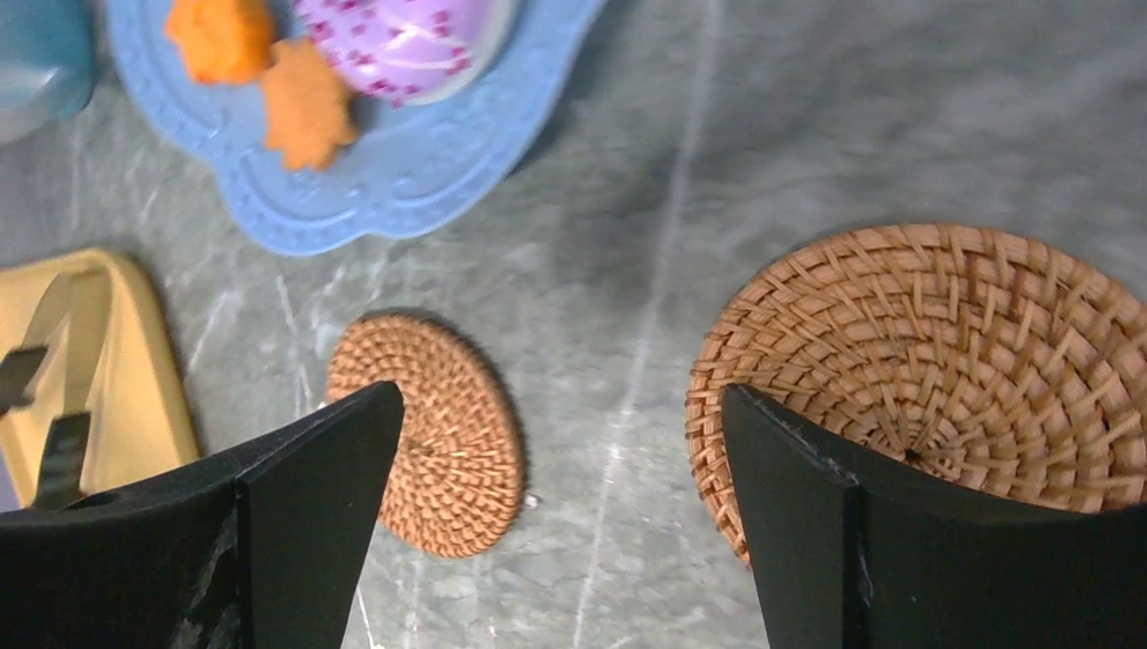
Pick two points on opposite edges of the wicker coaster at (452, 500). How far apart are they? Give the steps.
Physical size ≈ 9.5 cm
Edges: (381, 316), (483, 549)
Apparent size = √((483 - 381)² + (549 - 316)²) = 254 px
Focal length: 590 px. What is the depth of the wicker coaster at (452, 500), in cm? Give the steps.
Depth = focal length × physical size / apparent size = 590 × 9.5 / 254 = 22.1 cm
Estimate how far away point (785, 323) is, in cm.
14.4
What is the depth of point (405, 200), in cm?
18.3
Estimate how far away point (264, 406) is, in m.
0.284
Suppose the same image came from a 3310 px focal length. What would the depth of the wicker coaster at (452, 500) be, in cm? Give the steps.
Depth = focal length × physical size / apparent size = 3310 × 9.5 / 254 = 123.8 cm
